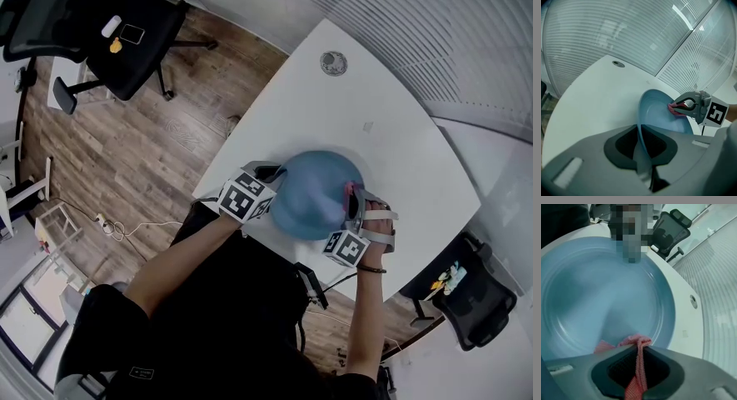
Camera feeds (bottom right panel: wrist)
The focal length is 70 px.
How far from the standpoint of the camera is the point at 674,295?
0.225m

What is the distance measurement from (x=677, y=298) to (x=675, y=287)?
0.044 meters

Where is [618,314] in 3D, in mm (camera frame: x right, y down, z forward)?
(-35, 21, 124)

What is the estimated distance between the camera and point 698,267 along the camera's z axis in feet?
1.641

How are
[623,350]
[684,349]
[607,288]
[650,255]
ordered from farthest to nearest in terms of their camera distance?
[650,255], [684,349], [607,288], [623,350]

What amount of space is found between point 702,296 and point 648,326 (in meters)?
0.431

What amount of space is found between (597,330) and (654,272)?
0.168 metres

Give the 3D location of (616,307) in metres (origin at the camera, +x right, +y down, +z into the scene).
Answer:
(-0.039, 0.009, 0.127)

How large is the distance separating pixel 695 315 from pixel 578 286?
0.369 m

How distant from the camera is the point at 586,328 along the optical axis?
0.093 meters

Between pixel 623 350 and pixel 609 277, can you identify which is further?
pixel 609 277

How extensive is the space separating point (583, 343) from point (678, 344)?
0.200 metres

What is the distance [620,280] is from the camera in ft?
0.489

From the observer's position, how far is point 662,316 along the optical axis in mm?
153

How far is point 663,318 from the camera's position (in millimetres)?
150

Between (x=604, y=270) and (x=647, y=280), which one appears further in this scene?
(x=647, y=280)

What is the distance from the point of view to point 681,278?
0.300m

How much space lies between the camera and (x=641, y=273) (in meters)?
0.174

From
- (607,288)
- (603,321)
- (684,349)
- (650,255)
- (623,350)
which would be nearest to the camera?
(623,350)

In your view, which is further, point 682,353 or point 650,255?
point 650,255

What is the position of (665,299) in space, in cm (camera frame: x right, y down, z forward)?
(6.0, -0.7, 16.6)

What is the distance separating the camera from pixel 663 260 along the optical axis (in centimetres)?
27.9

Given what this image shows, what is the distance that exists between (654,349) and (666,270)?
264 millimetres
